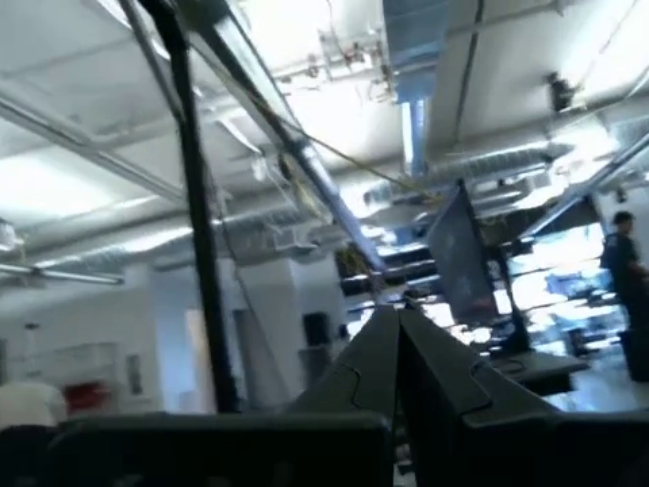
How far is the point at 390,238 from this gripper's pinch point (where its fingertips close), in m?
5.115

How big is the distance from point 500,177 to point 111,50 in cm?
364.7

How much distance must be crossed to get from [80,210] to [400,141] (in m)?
3.227

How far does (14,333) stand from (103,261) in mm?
1187

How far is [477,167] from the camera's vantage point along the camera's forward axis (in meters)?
4.402

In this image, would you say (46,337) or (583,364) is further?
(46,337)

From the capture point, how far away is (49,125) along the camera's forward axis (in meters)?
3.244

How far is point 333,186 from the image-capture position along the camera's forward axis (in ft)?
11.798

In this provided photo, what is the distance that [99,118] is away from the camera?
10.870 ft

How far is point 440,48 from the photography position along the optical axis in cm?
257.4

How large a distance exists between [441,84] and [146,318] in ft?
12.416

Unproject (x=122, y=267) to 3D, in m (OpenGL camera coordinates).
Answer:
(-2.229, -0.263, -5.028)

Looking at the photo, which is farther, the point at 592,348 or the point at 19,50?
the point at 592,348

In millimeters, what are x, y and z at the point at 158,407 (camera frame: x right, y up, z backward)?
(-1667, -1666, -4552)

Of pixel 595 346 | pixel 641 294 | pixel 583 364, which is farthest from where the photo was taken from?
pixel 595 346

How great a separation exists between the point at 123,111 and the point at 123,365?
2.747 metres

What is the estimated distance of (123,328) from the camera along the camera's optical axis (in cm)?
485.3

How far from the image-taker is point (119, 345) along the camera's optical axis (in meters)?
4.804

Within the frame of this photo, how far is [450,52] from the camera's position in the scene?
3.057m

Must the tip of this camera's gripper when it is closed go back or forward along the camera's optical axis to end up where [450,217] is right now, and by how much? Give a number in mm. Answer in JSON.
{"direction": "forward", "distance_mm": 1045}

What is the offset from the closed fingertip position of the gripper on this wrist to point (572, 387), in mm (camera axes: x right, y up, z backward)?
(627, -356, -979)

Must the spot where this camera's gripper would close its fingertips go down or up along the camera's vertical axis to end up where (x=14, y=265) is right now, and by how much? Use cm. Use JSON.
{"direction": "down", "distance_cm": 20.4}

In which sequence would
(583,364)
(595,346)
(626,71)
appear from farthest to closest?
1. (595,346)
2. (626,71)
3. (583,364)

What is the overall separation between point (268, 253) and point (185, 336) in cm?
128.2

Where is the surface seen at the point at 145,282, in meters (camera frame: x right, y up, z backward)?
(-1.945, -0.422, -4.938)

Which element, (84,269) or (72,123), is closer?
(72,123)

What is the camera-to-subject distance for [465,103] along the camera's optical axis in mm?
3753
